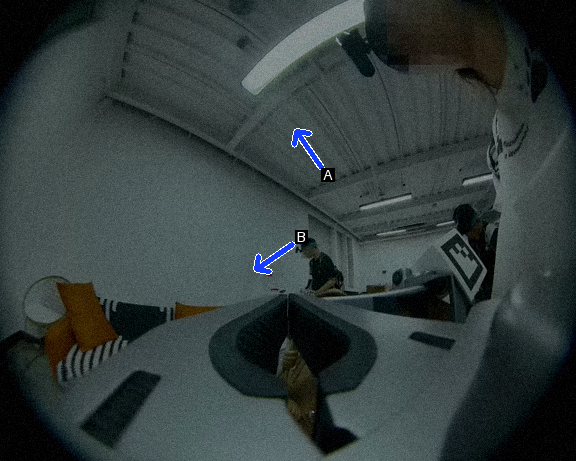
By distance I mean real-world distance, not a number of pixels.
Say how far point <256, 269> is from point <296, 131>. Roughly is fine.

2.1 m

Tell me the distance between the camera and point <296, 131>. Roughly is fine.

1.7 m

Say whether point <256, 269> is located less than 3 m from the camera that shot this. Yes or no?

yes

